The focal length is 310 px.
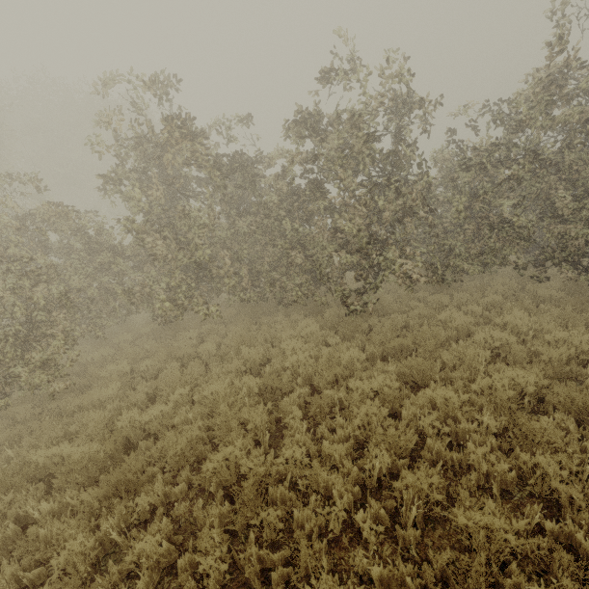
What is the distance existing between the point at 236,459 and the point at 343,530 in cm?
174

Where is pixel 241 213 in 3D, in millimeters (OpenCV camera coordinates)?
(-1707, -2606, 9837)

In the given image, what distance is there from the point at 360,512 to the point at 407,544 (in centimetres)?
59

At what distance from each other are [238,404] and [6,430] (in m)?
4.88

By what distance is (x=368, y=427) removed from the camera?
5.19m

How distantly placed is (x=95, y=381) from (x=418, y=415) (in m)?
7.75

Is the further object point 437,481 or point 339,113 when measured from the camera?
point 339,113

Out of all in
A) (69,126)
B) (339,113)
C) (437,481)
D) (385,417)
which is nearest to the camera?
(437,481)

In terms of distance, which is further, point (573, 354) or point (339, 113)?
point (339, 113)

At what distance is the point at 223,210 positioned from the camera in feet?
32.9

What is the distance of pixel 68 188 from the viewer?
22686mm

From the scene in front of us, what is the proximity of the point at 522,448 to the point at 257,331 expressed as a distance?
6.91m

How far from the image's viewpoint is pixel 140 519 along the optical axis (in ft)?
14.5

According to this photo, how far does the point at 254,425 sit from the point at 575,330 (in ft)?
21.6

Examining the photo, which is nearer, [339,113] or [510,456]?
[510,456]

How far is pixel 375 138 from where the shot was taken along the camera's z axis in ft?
24.3

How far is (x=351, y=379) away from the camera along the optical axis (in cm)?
655

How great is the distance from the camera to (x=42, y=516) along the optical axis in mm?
4554

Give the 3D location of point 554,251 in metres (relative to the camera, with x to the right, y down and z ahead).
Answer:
(6.63, -1.11, 7.94)

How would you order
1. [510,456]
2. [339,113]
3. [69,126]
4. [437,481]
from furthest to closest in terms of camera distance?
1. [69,126]
2. [339,113]
3. [510,456]
4. [437,481]

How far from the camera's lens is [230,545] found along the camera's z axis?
12.0ft

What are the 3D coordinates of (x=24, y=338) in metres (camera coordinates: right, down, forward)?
(-6.19, 1.01, 6.99)

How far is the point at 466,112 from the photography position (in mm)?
9379
